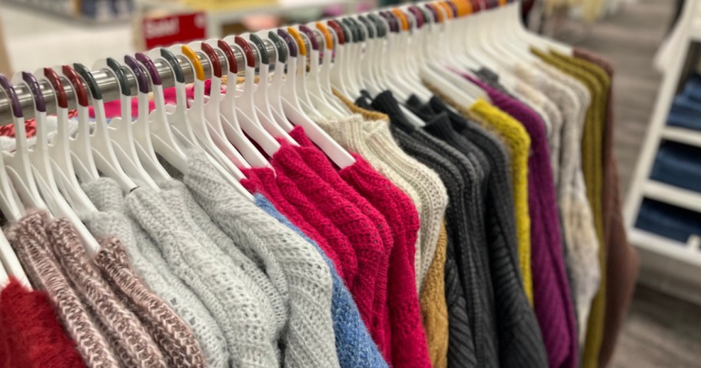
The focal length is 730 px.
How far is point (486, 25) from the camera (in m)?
1.515
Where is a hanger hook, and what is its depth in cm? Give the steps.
Pixel: (76, 85)
Edges: (66, 65), (87, 106)
Size in pixels = sqrt((87 - 66)^2 + (106 - 65)^2) = 46 px
True size: about 5.6 cm
Distance = focal length * true size / size in pixels = 730 * 5.6 / 46 = 88.9 cm
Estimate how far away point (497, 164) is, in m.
1.164
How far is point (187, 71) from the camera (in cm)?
98.6
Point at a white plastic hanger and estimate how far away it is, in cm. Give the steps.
Pixel: (199, 117)
Edges: (174, 46), (250, 200)
Size in pixels = sqrt((250 - 174)^2 + (200 - 46)^2) = 172 px
True size: about 23.2 cm
Distance = focal length * true size / size in pixels = 730 * 23.2 / 172 = 98.5 cm
